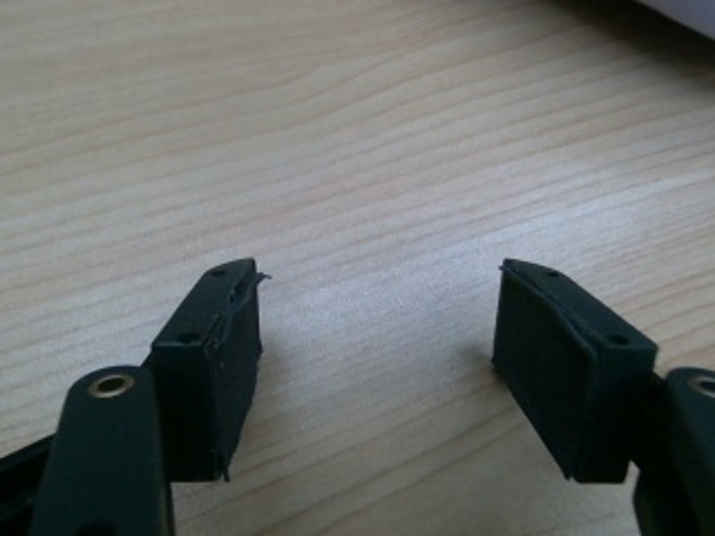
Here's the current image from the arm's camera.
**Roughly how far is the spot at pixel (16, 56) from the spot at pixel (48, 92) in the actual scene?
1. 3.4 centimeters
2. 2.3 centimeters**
2

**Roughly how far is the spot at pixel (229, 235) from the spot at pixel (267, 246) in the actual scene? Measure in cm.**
1.1 centimeters.

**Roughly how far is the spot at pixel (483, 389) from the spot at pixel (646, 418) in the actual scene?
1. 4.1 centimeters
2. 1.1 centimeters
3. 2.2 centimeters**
1

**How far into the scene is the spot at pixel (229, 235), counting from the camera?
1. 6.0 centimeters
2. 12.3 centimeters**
2

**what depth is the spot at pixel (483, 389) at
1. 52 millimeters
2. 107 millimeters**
2

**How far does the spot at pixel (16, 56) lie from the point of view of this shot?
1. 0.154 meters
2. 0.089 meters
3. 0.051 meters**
1

